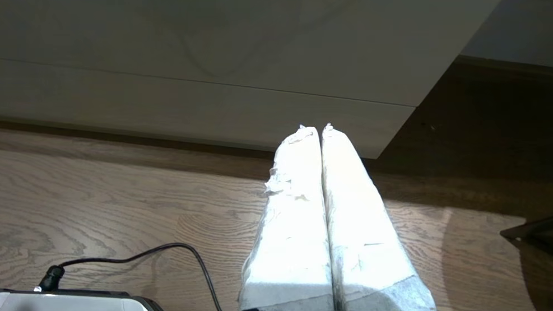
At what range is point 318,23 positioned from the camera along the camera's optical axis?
1.482ft

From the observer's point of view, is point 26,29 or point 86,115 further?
point 86,115

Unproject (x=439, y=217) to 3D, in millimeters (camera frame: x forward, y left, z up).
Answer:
(889, -409, -155)

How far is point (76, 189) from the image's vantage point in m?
0.908

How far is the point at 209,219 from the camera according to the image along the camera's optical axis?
2.902 ft

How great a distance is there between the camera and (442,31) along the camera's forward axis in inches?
17.09

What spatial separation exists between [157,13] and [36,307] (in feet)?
1.615

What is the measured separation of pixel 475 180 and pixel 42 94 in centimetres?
102.5

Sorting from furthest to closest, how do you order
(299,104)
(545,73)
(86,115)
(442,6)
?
1. (545,73)
2. (86,115)
3. (299,104)
4. (442,6)

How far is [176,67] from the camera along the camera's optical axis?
584 millimetres

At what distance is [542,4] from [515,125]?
12.58 inches

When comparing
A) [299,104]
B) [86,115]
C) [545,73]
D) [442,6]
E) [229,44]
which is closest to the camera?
[442,6]

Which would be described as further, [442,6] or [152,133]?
[152,133]

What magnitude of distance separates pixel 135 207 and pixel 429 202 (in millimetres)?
733

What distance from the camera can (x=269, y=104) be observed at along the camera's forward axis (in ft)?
2.172

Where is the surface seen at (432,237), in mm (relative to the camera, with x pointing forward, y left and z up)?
(870, -382, -201)

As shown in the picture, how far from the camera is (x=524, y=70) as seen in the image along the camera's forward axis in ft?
3.415

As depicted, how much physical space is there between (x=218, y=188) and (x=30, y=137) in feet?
1.690

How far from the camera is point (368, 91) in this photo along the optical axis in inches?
22.67

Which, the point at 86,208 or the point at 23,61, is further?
the point at 86,208

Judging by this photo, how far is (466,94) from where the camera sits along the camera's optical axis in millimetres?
1023

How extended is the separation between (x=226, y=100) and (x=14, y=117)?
576 mm

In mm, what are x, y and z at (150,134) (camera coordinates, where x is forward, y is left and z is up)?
(893, 307, 50)
